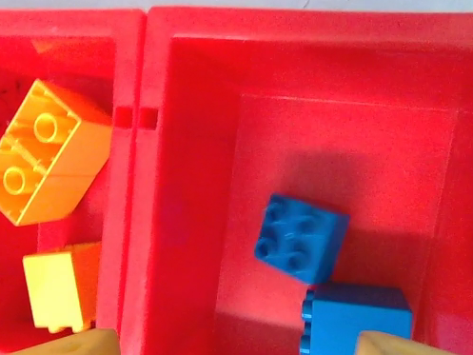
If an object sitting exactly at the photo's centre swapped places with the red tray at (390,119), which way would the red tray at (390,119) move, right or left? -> Left.
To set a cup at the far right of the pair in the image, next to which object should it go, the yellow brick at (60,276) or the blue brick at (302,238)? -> The blue brick.
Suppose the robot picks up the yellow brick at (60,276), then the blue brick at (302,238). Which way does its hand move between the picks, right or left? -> Right.
